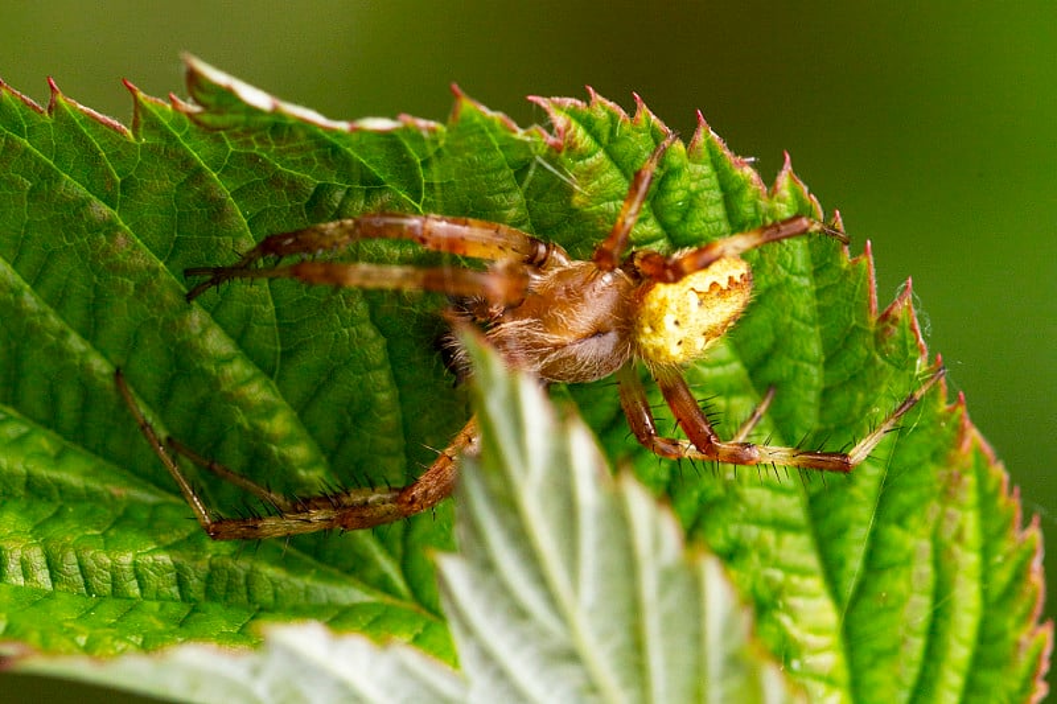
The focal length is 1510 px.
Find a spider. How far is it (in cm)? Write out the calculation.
Location: (533, 340)
Endpoints: (123, 392), (942, 373)
Apparent size = sqrt((942 - 123)**2 + (392 - 373)**2) = 819 px
True size ~ 1.8 cm
Distance = focal length * true size / apparent size = 1510 * 1.8 / 819 = 3.3 cm
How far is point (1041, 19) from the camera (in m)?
0.043
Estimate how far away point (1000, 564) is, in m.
0.031
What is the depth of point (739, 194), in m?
0.032
